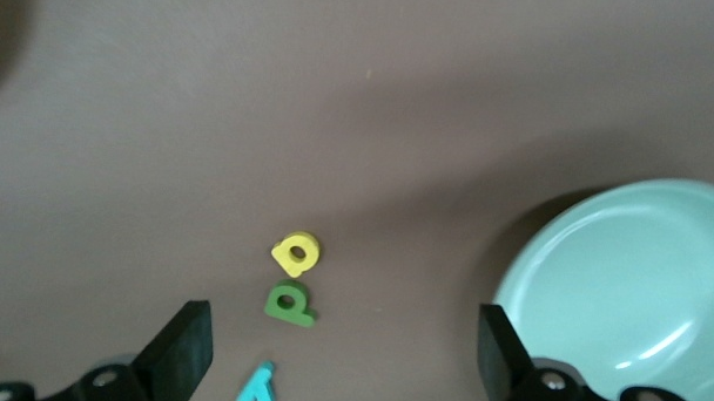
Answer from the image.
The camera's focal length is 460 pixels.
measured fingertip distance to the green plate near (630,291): 229 millimetres
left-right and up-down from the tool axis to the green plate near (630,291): right by 180 millimetres, down by 51 millimetres
